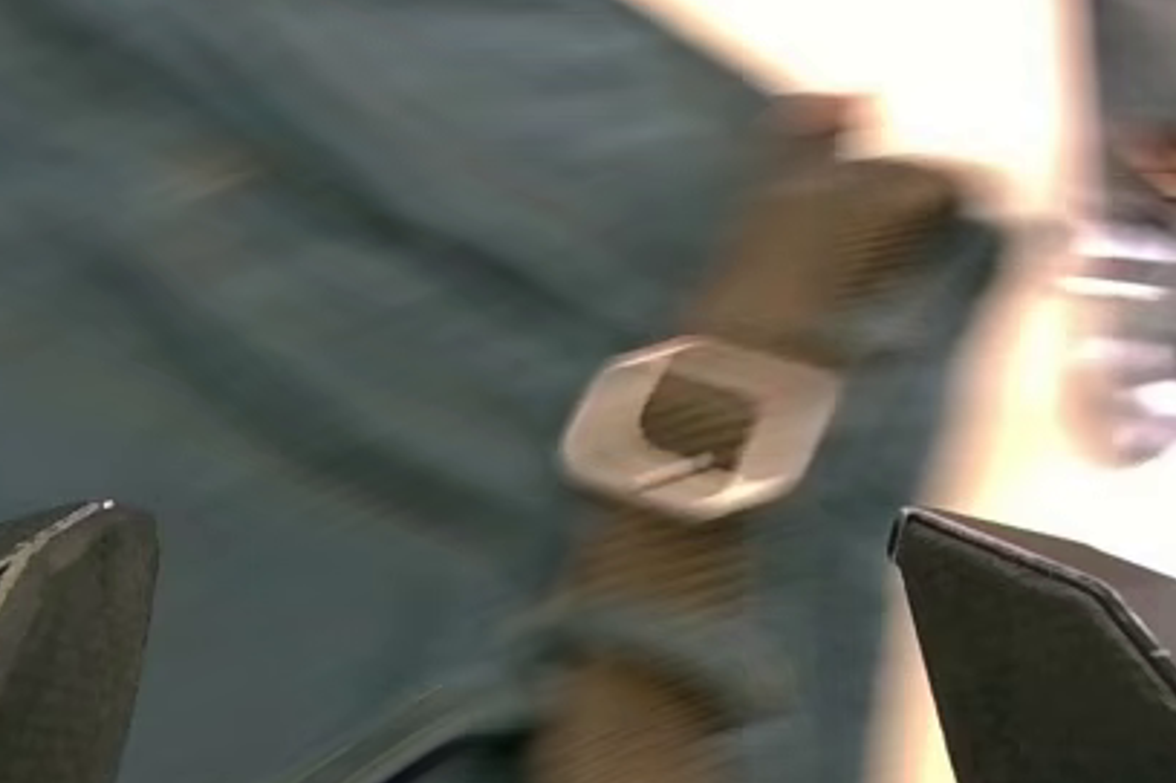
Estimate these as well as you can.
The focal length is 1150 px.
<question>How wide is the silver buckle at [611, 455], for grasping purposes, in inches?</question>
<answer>2.1 in</answer>
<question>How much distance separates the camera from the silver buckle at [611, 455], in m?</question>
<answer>0.254 m</answer>
